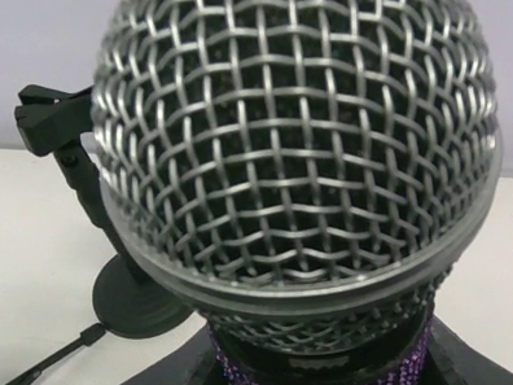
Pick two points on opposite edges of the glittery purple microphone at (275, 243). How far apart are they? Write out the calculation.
True size ≈ 4.6 cm
Opposite edges: (127, 243), (468, 243)
Size in pixels = 468 - 127 = 341 px
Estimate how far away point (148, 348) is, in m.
0.512
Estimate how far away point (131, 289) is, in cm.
53.5
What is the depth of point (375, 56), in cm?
6.3
